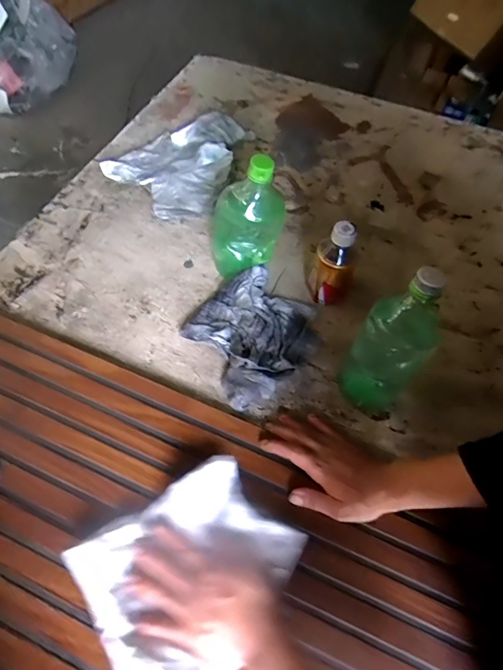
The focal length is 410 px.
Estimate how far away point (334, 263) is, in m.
0.547
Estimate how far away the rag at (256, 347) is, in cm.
57.5
